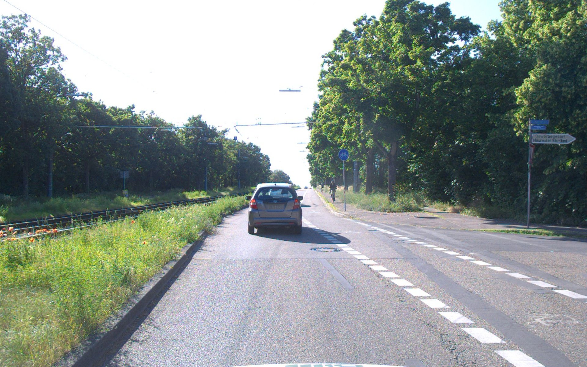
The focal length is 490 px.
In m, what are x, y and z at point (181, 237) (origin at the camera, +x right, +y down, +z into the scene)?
(-2.61, 1.22, 11.06)

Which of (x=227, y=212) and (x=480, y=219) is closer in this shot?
(x=480, y=219)

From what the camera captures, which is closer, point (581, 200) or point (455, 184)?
point (581, 200)

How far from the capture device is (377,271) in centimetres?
859

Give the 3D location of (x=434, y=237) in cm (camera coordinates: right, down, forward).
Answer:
(402, 159, 1457)

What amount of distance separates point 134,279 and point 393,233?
10239 mm

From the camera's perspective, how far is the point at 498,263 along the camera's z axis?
31.7 ft

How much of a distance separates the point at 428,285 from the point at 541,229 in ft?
36.3

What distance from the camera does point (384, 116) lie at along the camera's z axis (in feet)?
86.2

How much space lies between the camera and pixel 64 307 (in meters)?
5.02

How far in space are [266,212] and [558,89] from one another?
12.1 m

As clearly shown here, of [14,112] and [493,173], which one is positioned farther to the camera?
[14,112]

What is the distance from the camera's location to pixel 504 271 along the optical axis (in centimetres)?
874

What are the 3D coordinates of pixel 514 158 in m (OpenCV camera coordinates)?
(9.51, -0.93, 21.74)

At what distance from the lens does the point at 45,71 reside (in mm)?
42294

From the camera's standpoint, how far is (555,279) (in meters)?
7.95

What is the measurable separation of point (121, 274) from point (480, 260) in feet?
23.3

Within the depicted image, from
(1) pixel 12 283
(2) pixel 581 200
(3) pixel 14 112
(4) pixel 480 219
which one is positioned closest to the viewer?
(1) pixel 12 283

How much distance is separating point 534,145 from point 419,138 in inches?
608

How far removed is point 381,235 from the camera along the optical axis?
14.9 m

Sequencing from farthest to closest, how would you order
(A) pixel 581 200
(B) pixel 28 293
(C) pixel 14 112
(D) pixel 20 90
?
1. (D) pixel 20 90
2. (C) pixel 14 112
3. (A) pixel 581 200
4. (B) pixel 28 293

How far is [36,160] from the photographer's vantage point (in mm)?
44262

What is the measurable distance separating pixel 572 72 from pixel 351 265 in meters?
14.9
